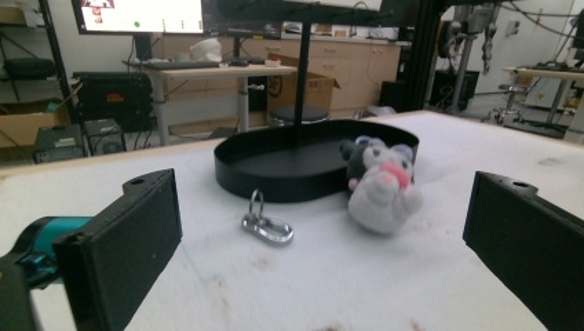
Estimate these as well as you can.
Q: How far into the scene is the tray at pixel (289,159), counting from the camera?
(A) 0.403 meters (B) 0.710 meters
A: A
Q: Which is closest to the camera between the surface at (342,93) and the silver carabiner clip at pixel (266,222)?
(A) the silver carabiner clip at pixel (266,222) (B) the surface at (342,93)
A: A
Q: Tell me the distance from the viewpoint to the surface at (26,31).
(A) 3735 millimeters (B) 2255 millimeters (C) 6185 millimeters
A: B
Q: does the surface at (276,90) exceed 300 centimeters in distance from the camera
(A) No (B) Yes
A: A
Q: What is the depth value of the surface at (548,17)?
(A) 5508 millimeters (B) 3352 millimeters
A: B
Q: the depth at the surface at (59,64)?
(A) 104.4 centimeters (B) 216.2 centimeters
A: B
